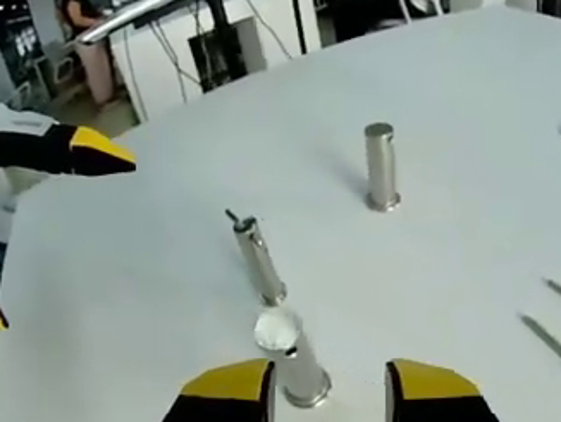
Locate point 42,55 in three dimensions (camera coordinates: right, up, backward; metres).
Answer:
(-3.152, 1.954, -3.693)

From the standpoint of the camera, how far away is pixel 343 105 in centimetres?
41.0

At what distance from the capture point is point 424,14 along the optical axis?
2.07 m

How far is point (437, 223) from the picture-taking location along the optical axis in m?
0.24

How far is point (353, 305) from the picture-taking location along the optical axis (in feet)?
0.69

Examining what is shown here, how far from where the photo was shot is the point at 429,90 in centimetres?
40.3

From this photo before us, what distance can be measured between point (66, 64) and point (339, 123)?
4691 millimetres

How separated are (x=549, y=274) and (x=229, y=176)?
0.28 meters

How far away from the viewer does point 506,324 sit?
0.555 ft

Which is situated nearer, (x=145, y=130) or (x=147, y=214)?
(x=147, y=214)

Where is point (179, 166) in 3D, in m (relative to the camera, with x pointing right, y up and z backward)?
(-0.110, 0.048, -0.386)

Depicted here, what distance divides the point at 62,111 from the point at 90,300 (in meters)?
4.61

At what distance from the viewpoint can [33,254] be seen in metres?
0.33

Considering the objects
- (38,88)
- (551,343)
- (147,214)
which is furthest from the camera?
(38,88)

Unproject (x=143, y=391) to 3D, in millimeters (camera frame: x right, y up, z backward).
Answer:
(-85, -109, -192)

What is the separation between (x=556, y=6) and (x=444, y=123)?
12.972 feet

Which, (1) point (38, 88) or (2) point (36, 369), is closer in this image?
(2) point (36, 369)

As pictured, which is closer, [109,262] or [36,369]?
[36,369]

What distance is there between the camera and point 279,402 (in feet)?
0.57

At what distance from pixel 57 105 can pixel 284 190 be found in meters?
4.89

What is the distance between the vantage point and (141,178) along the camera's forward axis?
387 mm

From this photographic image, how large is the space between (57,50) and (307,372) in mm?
5069

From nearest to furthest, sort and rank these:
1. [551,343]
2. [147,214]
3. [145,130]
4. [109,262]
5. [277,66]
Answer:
[551,343] → [109,262] → [147,214] → [145,130] → [277,66]
